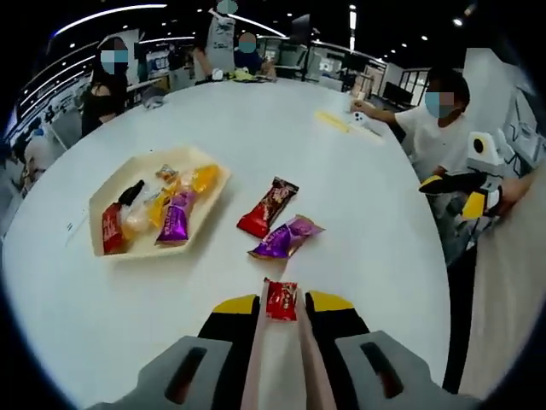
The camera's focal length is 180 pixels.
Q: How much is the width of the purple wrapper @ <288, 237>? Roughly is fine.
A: 3 cm
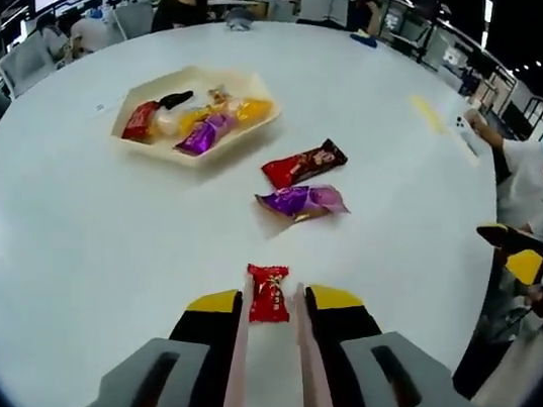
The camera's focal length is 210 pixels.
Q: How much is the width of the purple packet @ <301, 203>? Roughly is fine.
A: 3 cm
